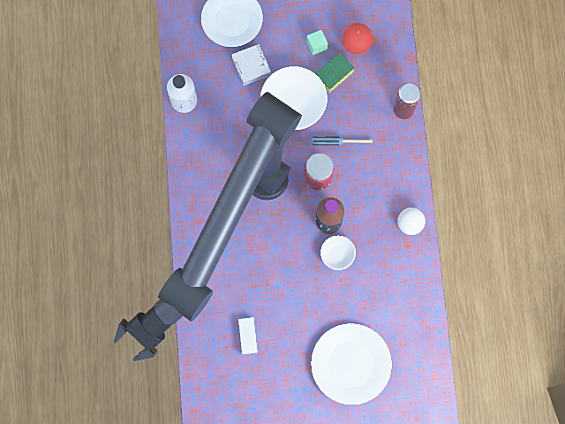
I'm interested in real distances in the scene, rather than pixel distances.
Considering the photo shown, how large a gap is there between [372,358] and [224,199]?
1.934 feet

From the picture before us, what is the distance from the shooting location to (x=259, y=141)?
7.306 feet

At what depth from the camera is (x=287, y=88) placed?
269.2 centimetres

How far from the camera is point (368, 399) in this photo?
8.220ft

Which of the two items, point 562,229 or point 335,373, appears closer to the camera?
point 335,373

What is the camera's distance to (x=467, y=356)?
325.0 centimetres

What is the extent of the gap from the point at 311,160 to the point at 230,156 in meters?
0.227

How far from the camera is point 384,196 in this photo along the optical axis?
2.635 m

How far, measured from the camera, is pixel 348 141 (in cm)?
265.1

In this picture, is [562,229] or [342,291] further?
[562,229]

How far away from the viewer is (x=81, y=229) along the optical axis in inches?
131.37

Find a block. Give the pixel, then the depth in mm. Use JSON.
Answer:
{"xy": [247, 336], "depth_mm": 2534}

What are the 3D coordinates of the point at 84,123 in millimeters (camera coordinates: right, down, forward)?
(-638, -285, 3413)

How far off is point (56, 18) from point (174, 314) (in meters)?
1.578

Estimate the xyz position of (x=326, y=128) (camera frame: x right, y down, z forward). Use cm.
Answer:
(11.0, -21.0, 267.3)

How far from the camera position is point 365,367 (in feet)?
8.325

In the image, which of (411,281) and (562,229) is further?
(562,229)

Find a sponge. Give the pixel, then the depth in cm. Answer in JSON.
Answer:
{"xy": [335, 71], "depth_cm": 267.2}

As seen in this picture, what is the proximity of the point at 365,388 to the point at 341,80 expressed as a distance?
76.8 centimetres
